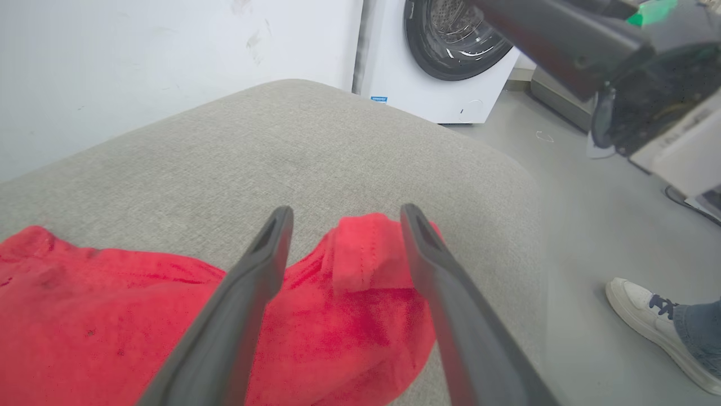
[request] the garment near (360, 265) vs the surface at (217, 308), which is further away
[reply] the garment near (360, 265)
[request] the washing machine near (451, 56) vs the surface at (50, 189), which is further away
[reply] the washing machine near (451, 56)
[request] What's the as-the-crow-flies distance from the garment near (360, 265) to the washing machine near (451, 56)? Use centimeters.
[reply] 124.7 cm
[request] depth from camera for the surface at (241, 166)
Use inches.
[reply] 11.6 in
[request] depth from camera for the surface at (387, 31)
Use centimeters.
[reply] 104.3 cm
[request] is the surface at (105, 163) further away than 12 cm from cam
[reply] yes
